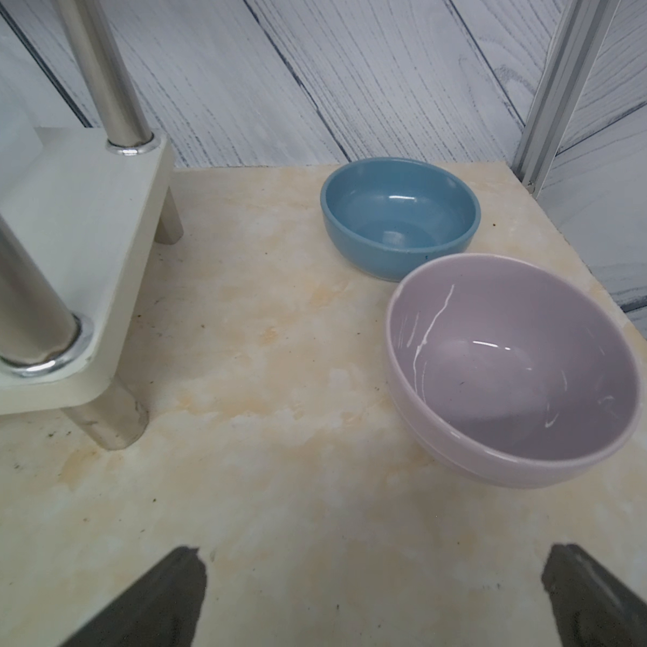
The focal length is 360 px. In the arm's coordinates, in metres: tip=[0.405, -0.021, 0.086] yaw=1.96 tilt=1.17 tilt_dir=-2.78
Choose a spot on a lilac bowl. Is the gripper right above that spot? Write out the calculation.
Lilac bowl: pixel (497, 470)
Going straight down, the gripper lands at: (364, 594)
Error right in the picture ≈ 0.044 m
Error up in the picture ≈ 0.029 m
Picture right, in the arm's axes = (cos(yaw), sin(yaw)) = (cos(1.96), sin(1.96)) = (-0.379, 0.925)
Picture up, in the arm's axes = (-sin(yaw), cos(yaw)) = (-0.925, -0.379)
Move = error right · picture right + error up · picture up = 0.044 · (-0.379, 0.925) + 0.029 · (-0.925, -0.379) = (-0.044, 0.030) m
Target = tip + move = (0.405, -0.021) + (-0.044, 0.030) = (0.361, 0.009) m
Length of the move = √((-0.044)² + 0.030²) = 0.053 m
Lined up (within 0.02 m)? 0.053 ≥ 0.02, so no
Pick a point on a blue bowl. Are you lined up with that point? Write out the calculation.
Blue bowl: pixel (370, 252)
Going straight down, the gripper lands at: (364, 594)
Error right in the picture ≈ -0.004 m
Error up in the picture ≈ 0.163 m
Picture right, in the arm's axes = (cos(yaw), sin(yaw)) = (cos(1.96), sin(1.96)) = (-0.379, 0.925)
Picture up, in the arm's axes = (-sin(yaw), cos(yaw)) = (-0.925, -0.379)
Move = error right · picture right + error up · picture up = -0.004 · (-0.379, 0.925) + 0.163 · (-0.925, -0.379) = (-0.149, -0.065) m
Target = tip + move = (0.405, -0.021) + (-0.149, -0.065) = (0.256, -0.086) m
Length of the move = √((-0.149)² + (-0.065)²) = 0.163 m
Lined up (within 0.02 m)? 0.163 ≥ 0.02, so no
